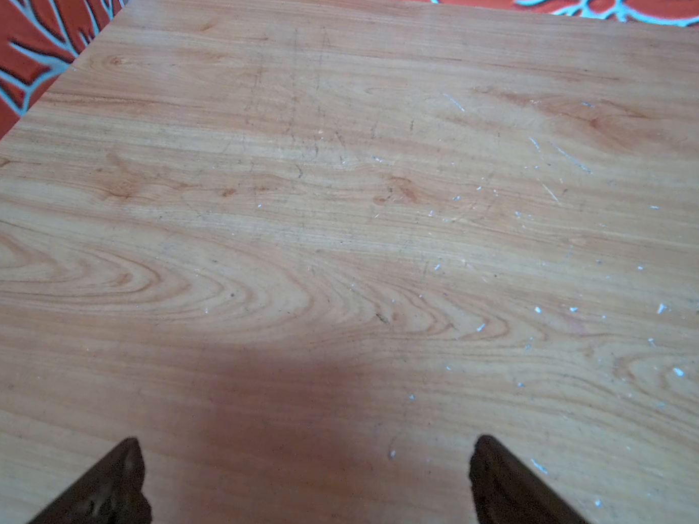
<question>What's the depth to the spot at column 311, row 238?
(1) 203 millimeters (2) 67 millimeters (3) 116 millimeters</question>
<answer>(1)</answer>
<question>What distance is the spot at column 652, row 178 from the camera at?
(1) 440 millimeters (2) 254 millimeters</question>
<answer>(2)</answer>
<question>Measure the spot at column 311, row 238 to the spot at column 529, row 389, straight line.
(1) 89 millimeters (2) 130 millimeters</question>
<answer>(2)</answer>
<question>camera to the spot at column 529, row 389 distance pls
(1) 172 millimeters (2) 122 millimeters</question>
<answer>(1)</answer>
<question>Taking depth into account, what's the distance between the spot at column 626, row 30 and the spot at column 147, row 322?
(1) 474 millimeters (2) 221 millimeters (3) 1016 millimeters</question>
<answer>(1)</answer>
